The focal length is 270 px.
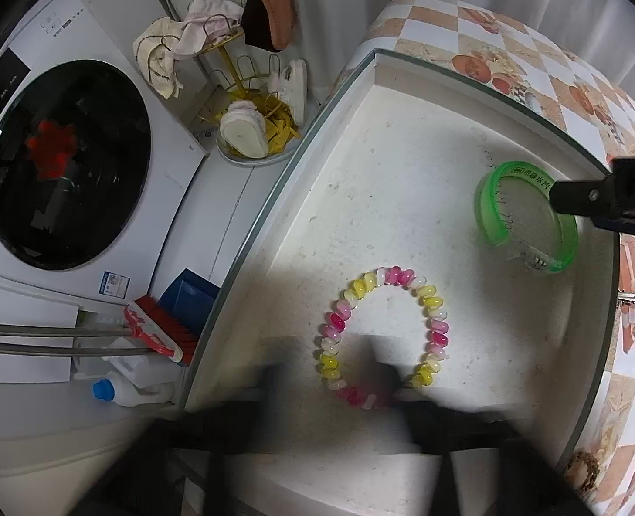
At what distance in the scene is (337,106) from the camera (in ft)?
0.476

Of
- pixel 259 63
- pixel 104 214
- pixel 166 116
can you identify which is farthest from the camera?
pixel 259 63

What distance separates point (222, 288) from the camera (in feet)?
0.394

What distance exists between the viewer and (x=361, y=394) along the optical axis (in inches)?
4.86

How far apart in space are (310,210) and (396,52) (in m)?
0.136

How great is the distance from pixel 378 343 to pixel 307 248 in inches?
2.56

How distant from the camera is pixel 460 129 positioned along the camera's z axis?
0.527ft

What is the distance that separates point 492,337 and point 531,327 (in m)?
0.031

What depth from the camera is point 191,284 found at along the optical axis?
30.87 inches

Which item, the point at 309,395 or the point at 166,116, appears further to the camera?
the point at 166,116

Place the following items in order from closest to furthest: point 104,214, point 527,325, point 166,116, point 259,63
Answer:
point 527,325 → point 104,214 → point 166,116 → point 259,63

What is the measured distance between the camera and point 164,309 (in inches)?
28.64

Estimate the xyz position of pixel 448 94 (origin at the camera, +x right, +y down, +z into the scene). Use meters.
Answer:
(0.095, -0.124, 0.156)

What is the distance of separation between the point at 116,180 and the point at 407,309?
761 mm

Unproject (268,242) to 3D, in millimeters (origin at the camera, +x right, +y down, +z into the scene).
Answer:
(-26, -8, 140)

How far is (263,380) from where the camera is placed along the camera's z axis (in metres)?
0.136

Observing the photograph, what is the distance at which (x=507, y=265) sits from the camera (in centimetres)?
13.2

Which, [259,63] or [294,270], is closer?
[294,270]

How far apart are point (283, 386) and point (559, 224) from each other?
0.211 metres

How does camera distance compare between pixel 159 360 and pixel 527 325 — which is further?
pixel 159 360

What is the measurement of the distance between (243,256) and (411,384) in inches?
4.18

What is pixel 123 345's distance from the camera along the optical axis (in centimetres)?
53.4

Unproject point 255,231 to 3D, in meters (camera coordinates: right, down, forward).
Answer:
(-0.030, -0.013, 0.126)
